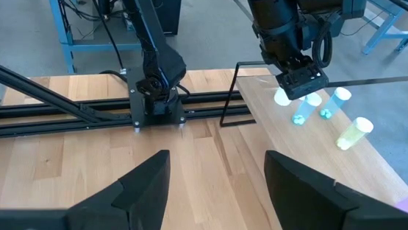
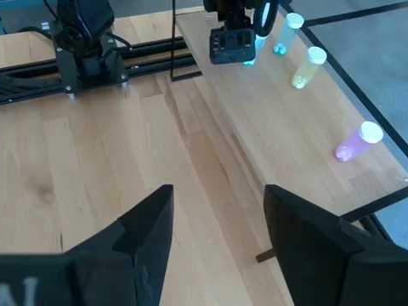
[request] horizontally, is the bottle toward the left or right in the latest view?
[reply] right
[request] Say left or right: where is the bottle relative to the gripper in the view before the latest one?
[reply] right
